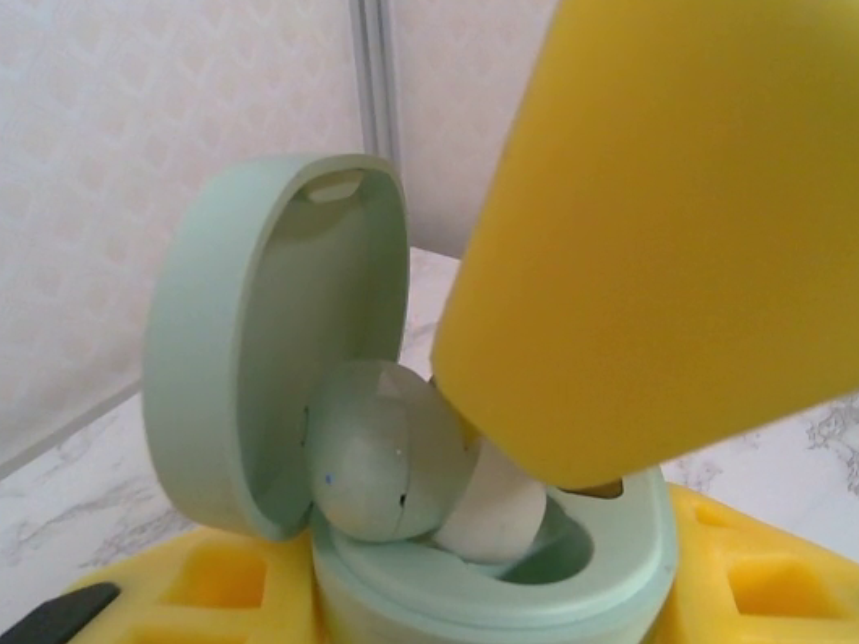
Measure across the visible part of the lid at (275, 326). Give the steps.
Real size: about 3.8 cm
Opposite edges: (238, 530), (306, 157)
Size in pixels = sqrt((306 - 238)^2 + (530 - 157)^2) = 379 px
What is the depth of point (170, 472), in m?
0.058
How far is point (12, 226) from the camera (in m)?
0.485
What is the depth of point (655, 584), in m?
0.064
